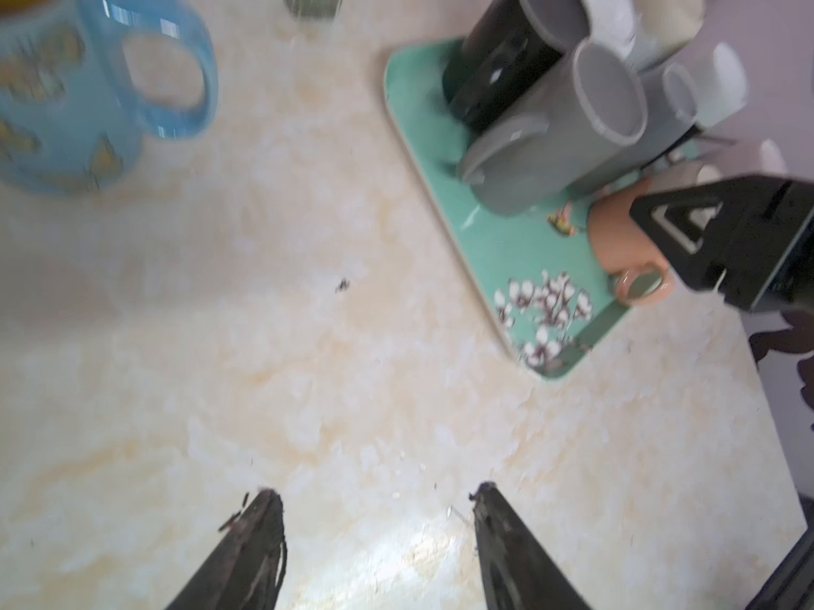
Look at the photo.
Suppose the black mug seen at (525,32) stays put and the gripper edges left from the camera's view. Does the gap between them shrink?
no
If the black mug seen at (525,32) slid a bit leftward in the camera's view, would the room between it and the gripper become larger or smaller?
smaller
